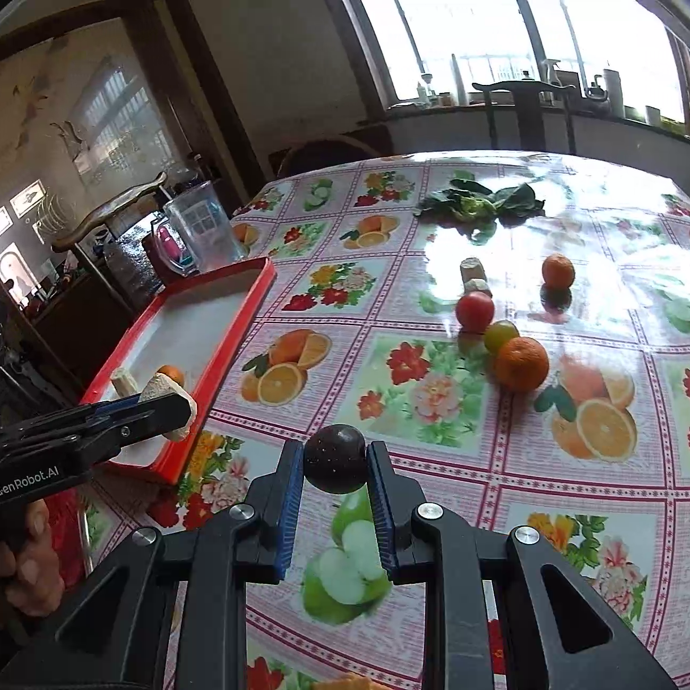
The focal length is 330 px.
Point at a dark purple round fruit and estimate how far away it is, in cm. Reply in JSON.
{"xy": [335, 465], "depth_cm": 11.4}
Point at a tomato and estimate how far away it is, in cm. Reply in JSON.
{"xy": [474, 311], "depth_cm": 23.1}
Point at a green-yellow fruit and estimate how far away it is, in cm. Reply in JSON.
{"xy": [500, 334], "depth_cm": 20.6}
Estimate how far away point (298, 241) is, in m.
0.481
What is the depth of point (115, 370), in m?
0.318
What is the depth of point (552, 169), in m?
0.366
